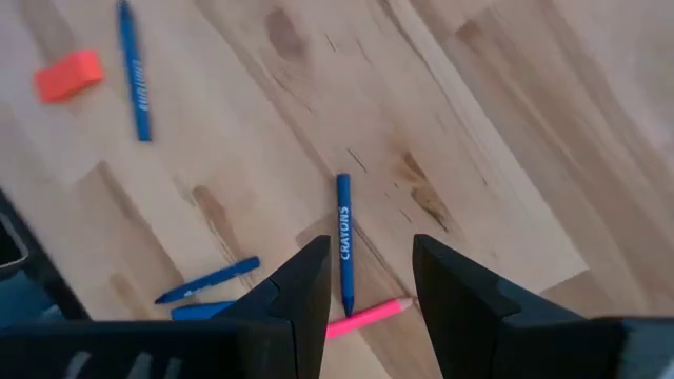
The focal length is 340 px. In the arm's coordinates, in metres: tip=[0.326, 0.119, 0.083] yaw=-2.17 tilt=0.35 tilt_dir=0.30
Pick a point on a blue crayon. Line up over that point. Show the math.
Blue crayon: pixel (344, 230)
Going straight down, the gripper lands at: (406, 200)
Gap right in the image ~ -0.034 m
Gap up in the image ~ -0.019 m
Image right, in the arm's axes = (cos(yaw), sin(yaw)) = (cos(-2.17), sin(-2.17)) = (-0.564, -0.826)
Image up, in the arm's axes = (-sin(yaw), cos(yaw)) = (0.826, -0.564)
Move = gap right * image right + gap up * image up = -0.034 * (-0.564, -0.826) + (-0.019) * (0.826, -0.564) = (0.003, 0.039) m
Goal = tip + move = (0.326, 0.119) + (0.003, 0.039) = (0.329, 0.158) m
Length of the move = sqrt(0.003**2 + 0.039**2) = 0.039 m
Lined up before the move (within 0.02 m)? 0.039 >= 0.02, so no
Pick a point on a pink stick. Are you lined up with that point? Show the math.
Pink stick: pixel (390, 308)
Going straight down, the gripper lands at: (406, 200)
Gap right in the image ~ -0.007 m
Gap up in the image ~ -0.066 m
Image right, in the arm's axes = (cos(yaw), sin(yaw)) = (cos(-2.17), sin(-2.17)) = (-0.564, -0.826)
Image up, in the arm's axes = (-sin(yaw), cos(yaw)) = (0.826, -0.564)
Move = gap right * image right + gap up * image up = -0.007 * (-0.564, -0.826) + (-0.066) * (0.826, -0.564) = (-0.051, 0.043) m
Goal = tip + move = (0.326, 0.119) + (-0.051, 0.043) = (0.275, 0.162) m
Length of the move = sqrt((-0.051)**2 + 0.043**2) = 0.067 m
Lined up (within 0.02 m)? 0.067 >= 0.02, so no
